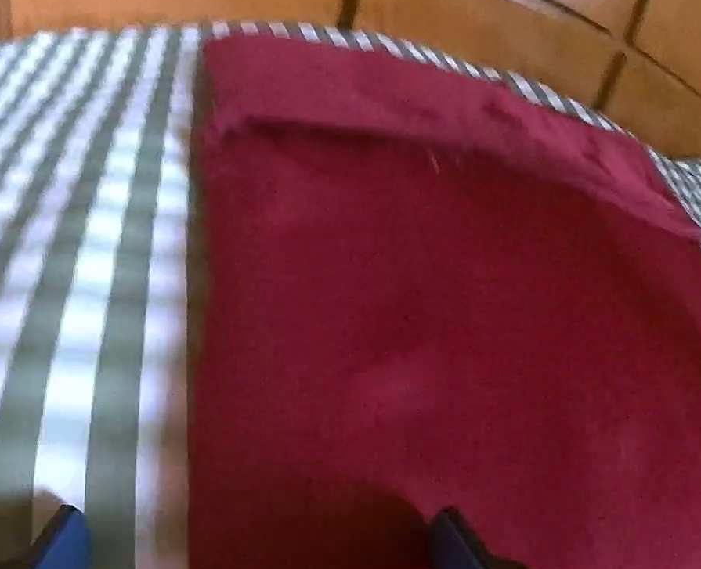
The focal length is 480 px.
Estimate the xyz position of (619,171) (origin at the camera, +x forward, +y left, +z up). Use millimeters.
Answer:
(362, -233, 107)

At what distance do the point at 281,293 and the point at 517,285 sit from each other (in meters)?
0.108

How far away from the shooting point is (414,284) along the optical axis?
0.193 m

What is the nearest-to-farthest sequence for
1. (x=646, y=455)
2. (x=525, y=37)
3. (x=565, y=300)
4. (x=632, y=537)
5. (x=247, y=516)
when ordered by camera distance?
(x=247, y=516), (x=632, y=537), (x=646, y=455), (x=565, y=300), (x=525, y=37)

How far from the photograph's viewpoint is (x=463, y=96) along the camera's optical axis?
0.347 metres

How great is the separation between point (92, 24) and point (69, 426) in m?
0.504

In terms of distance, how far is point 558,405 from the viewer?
0.168 m

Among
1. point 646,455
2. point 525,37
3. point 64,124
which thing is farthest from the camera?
point 525,37

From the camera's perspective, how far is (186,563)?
101 millimetres

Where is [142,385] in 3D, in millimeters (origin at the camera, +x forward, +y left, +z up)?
(135, 63, -30)

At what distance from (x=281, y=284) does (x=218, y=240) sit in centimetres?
3.6

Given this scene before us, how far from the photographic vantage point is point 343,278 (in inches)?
7.32

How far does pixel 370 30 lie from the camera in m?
0.511

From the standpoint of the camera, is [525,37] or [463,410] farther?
[525,37]

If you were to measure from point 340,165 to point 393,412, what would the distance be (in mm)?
142

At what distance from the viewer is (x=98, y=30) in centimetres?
38.9

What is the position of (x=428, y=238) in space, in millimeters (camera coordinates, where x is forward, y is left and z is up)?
(218, -36, 22)

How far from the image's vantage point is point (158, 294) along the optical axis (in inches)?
6.49

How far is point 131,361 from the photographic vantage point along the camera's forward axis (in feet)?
0.460

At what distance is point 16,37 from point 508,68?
1.939 feet

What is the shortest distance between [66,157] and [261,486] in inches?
8.35

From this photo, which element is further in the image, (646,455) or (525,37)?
(525,37)

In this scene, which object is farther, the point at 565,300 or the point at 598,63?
the point at 598,63
